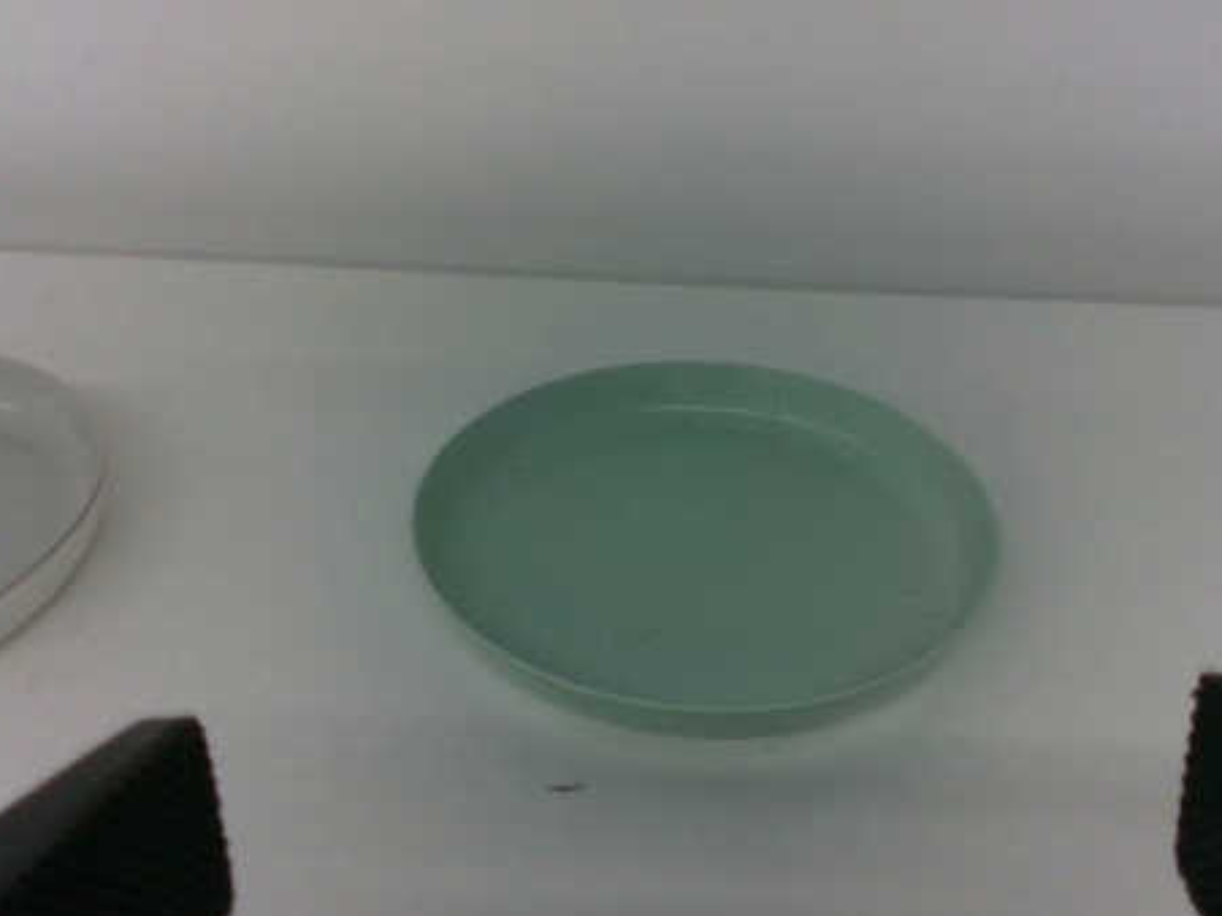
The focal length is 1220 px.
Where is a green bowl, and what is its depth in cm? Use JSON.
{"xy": [705, 537], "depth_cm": 41.9}
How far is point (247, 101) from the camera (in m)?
0.592
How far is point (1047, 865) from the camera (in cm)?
31.6
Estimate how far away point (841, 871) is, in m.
0.312
